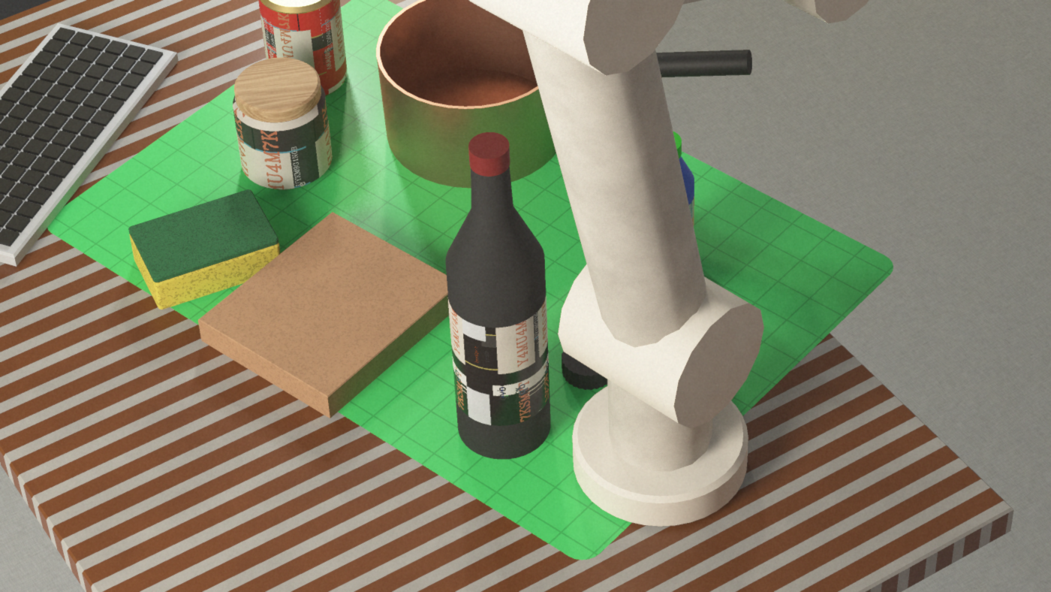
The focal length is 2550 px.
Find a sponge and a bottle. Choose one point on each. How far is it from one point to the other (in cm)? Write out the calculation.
Sponge: at (203, 248), depth ≈ 218.6 cm
Bottle: at (498, 315), depth ≈ 193.9 cm
Difference in the image plane ≈ 26.0 cm
Depth difference = 218.6 - 193.9 = 24.7 cm
Distance = sqrt(difference in the image plane^2 + depth difference^2) = sqrt(26.0^2 + 24.7^2) = 35.9 cm
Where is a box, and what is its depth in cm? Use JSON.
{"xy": [329, 314], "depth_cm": 214.1}
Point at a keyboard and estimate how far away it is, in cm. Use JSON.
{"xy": [65, 123], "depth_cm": 234.8}
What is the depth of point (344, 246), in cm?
219.9
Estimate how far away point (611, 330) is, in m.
1.897
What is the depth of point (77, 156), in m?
2.310
